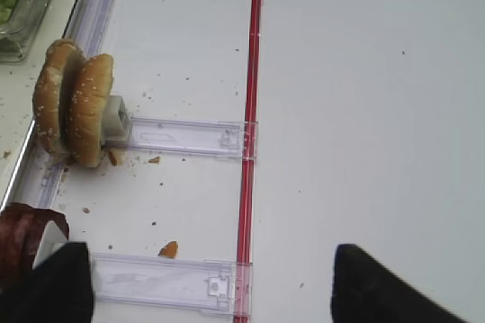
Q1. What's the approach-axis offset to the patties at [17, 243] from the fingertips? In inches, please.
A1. 5.6

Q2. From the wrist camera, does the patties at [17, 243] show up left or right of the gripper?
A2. left

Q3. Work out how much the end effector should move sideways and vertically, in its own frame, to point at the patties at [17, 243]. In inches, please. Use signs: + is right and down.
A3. (-4.8, 3.2)

